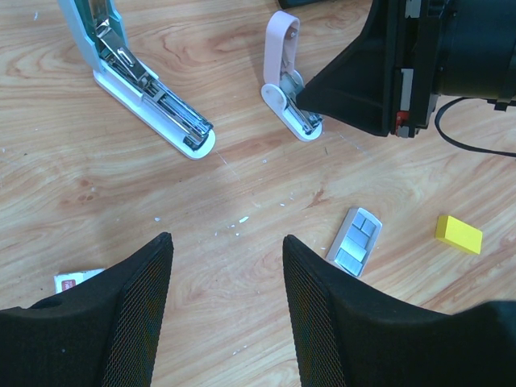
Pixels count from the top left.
the yellow block @ <455, 233> left-right relation to gripper ... Right.
the yellow block @ <455, 233> approach-axis distance ahead of gripper ... 12 cm.
